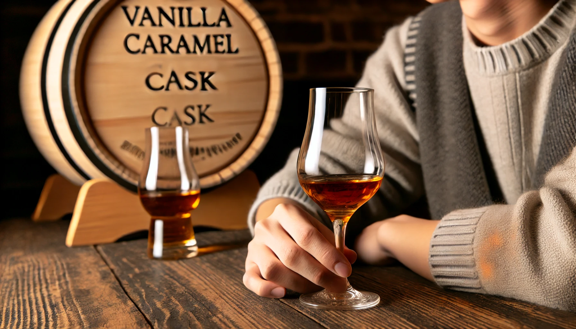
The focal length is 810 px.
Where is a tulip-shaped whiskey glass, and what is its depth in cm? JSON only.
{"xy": [342, 175], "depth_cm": 60.2}
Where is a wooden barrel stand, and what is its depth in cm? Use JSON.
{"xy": [127, 209], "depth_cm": 90.2}
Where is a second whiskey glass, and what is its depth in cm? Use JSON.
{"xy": [169, 192], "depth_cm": 79.4}
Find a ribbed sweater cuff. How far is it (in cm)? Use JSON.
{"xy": [455, 251], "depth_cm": 62.7}
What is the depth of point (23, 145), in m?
1.141
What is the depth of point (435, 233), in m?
0.649
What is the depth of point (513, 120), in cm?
79.1
